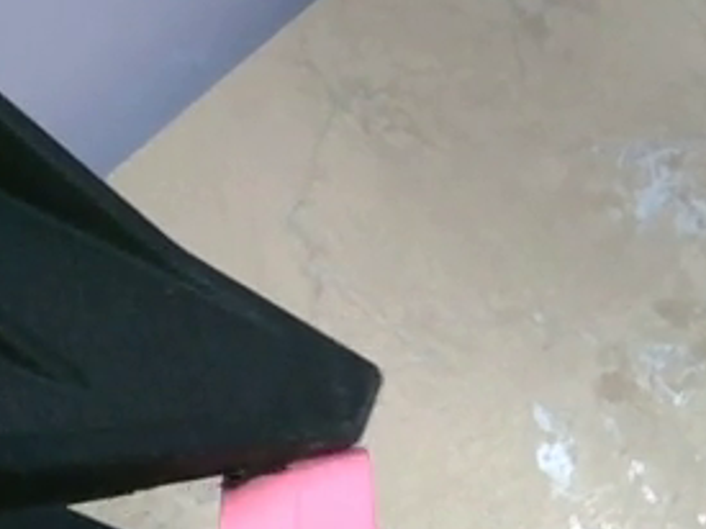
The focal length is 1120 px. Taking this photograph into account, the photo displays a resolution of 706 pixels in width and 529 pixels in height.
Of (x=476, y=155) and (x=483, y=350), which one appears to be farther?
(x=476, y=155)

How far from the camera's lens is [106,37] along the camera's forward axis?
1.920 feet

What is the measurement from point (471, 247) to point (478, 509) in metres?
0.117

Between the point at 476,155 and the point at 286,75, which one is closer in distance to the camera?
the point at 476,155

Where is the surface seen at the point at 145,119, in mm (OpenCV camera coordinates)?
(-116, -80, 624)

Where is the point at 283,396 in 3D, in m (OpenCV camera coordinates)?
(-0.008, 0.015, 0.121)

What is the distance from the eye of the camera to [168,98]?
24.52 inches

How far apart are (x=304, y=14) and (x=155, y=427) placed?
1.657ft

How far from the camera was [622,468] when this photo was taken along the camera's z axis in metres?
0.411

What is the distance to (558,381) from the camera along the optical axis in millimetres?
438

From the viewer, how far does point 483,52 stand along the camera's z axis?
1.739 ft

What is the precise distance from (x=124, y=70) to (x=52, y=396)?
0.514 m

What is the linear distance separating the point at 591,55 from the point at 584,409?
167 mm

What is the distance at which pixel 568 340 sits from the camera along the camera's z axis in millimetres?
444

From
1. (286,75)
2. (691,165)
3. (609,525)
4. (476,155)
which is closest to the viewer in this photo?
(609,525)

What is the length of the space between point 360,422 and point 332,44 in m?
0.468

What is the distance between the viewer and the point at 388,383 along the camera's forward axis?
0.470 m

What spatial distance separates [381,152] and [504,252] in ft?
0.288

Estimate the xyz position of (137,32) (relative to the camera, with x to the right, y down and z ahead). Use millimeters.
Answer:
(-114, -121, 590)

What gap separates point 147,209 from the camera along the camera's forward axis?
57.7 cm

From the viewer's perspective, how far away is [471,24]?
542 mm

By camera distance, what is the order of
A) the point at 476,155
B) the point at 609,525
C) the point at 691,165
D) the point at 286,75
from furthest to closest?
the point at 286,75 → the point at 476,155 → the point at 691,165 → the point at 609,525
